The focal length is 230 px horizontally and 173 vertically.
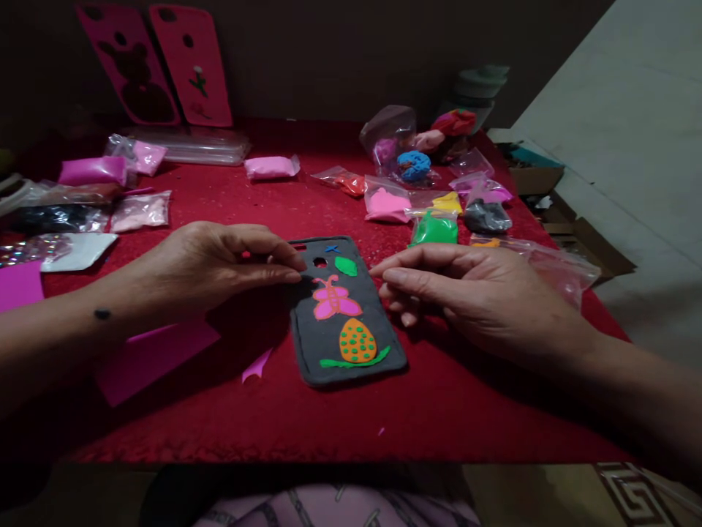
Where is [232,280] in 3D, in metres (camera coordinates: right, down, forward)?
(-0.070, 0.013, 0.129)

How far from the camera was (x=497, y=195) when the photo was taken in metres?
0.30

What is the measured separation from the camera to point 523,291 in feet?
0.41

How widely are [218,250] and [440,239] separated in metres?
0.19

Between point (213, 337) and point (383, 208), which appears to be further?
point (383, 208)

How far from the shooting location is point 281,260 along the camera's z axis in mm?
166

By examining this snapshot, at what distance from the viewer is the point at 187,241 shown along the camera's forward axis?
0.376ft

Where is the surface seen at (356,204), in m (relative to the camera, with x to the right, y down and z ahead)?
(0.005, -0.095, 0.281)

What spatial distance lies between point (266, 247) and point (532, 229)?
0.30 meters

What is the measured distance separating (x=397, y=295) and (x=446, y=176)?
0.882ft

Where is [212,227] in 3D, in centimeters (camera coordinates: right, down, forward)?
(-7.9, -2.7, 12.4)

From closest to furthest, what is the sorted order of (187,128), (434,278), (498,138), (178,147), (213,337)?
(434,278) → (213,337) → (178,147) → (187,128) → (498,138)

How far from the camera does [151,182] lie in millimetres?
271

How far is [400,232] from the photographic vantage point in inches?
10.28

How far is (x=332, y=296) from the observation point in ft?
0.62

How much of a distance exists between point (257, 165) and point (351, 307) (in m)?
0.27

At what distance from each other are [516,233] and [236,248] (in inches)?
11.61

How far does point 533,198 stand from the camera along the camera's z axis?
1.45 metres

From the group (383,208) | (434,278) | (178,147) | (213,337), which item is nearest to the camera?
(434,278)

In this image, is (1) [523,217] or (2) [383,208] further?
(1) [523,217]

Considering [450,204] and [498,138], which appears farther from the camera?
[498,138]

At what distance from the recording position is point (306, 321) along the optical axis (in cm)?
17.4

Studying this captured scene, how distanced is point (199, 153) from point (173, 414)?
380 mm
